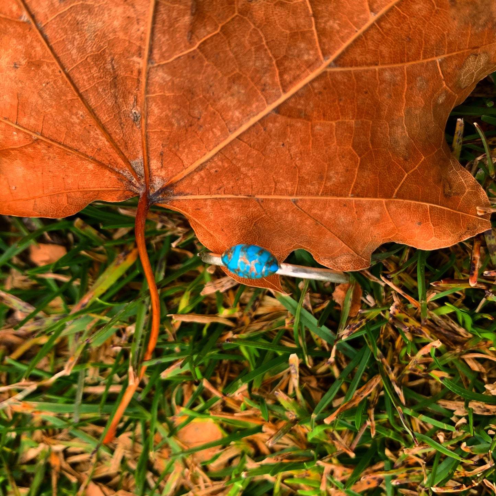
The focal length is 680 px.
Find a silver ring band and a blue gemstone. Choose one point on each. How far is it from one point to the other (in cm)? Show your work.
Silver ring band: pixel (289, 269), depth ≈ 9.5 cm
Blue gemstone: pixel (250, 261), depth ≈ 8.5 cm
Offset in the image plane ≈ 0.6 cm
Depth offset = 9.5 - 8.5 = 1.0 cm
Distance = √(offset in the image plane² + depth offset²) = √(0.6² + 1.0²) = 1.2 cm
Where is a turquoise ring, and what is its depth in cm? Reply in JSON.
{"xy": [267, 265], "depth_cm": 8.5}
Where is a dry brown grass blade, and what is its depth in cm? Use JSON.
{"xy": [355, 398], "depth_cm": 9.9}
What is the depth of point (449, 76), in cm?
8.1
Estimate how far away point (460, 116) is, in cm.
9.5
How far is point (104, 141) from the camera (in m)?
0.086
